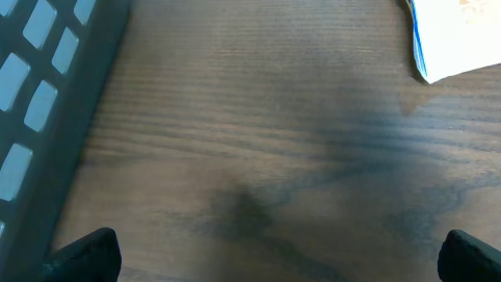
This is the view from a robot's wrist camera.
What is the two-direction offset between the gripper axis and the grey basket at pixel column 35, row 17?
11.6cm to the left, 4.9cm up
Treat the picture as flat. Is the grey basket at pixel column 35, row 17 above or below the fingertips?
above
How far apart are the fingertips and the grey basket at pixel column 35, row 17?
16.0cm
